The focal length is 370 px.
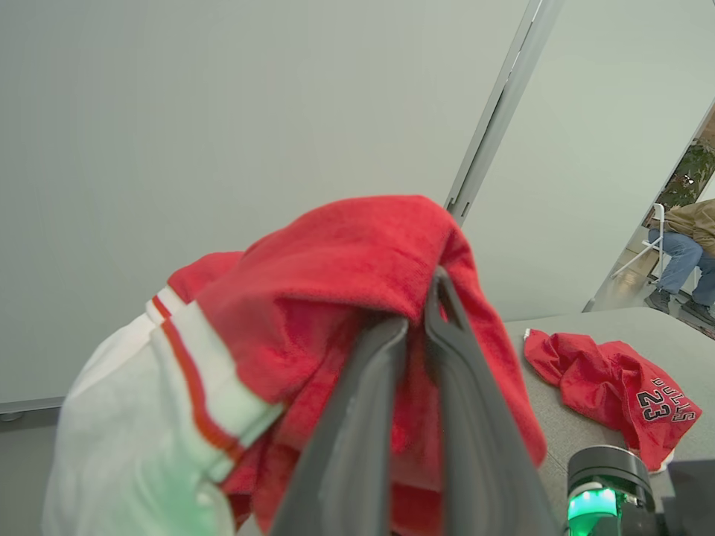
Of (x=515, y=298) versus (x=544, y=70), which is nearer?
(x=544, y=70)

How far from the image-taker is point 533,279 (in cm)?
106.2

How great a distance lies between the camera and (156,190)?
492 millimetres

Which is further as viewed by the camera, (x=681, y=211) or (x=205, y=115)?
(x=681, y=211)

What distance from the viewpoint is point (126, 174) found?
0.467 metres

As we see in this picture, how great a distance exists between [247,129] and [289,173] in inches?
3.38

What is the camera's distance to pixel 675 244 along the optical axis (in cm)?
250.2

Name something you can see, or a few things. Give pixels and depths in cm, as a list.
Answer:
- person (712, 237): 228.3 cm

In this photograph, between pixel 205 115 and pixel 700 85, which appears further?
pixel 700 85

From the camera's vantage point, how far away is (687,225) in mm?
2444

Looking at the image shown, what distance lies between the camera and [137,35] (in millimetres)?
398

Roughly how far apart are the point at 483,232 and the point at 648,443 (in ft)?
1.815

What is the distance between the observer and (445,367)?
0.240 ft

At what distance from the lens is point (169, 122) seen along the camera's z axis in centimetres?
45.8

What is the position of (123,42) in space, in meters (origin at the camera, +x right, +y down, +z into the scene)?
(-0.247, -0.239, 0.396)

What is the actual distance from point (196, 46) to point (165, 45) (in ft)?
0.105

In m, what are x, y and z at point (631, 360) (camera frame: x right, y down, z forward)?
(0.355, 0.122, 0.430)

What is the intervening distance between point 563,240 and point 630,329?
1.151ft
